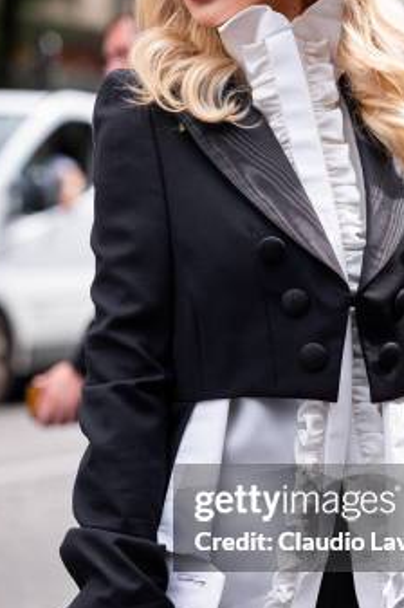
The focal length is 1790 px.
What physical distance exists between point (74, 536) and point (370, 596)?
37 cm

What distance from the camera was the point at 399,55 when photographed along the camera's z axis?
2354 mm

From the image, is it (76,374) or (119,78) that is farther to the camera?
(76,374)

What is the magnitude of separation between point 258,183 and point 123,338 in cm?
26

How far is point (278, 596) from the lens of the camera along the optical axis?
212 cm

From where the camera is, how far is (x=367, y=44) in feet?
7.63

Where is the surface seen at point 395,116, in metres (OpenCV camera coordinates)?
(0.25, -0.24, 2.30)

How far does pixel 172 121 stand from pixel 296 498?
1.59 ft

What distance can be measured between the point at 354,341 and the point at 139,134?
365mm

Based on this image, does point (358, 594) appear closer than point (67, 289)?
Yes

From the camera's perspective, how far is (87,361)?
215 centimetres

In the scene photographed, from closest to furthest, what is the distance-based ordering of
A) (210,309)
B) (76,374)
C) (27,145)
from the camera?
(210,309)
(76,374)
(27,145)

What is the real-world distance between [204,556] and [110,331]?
0.29 m

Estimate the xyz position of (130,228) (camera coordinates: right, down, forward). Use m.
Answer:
(-0.09, -0.09, 2.15)

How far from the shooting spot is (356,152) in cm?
231

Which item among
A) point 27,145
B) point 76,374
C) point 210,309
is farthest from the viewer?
point 27,145

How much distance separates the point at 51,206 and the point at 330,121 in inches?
388

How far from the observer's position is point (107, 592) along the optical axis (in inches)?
79.7

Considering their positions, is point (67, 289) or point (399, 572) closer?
point (399, 572)

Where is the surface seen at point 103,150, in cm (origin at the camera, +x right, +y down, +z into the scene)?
(-12, -19, 221)

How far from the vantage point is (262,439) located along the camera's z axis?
2158mm

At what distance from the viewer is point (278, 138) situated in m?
2.25

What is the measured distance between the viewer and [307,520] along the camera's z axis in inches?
85.2
